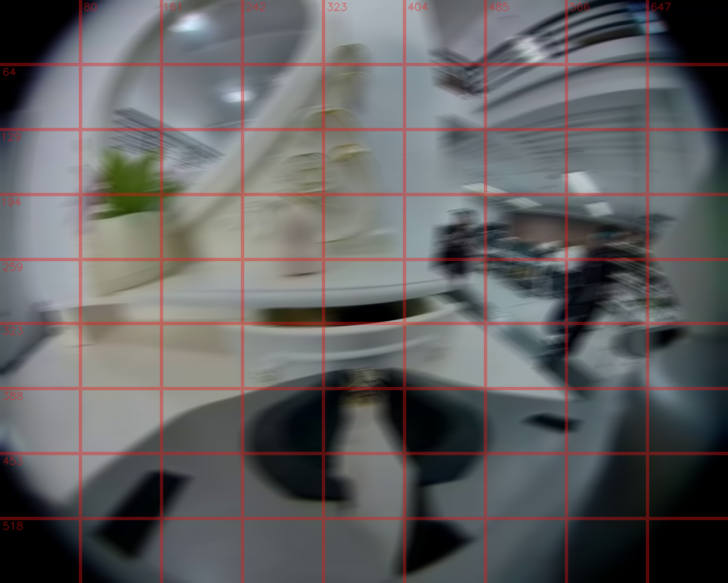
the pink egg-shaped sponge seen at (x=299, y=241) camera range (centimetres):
12.7
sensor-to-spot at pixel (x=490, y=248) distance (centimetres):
453.1
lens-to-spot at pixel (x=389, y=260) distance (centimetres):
21.9
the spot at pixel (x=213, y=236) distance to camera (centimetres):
18.5
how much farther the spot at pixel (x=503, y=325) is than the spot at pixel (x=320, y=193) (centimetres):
149.7
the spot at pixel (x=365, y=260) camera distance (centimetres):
20.2
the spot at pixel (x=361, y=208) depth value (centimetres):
21.6
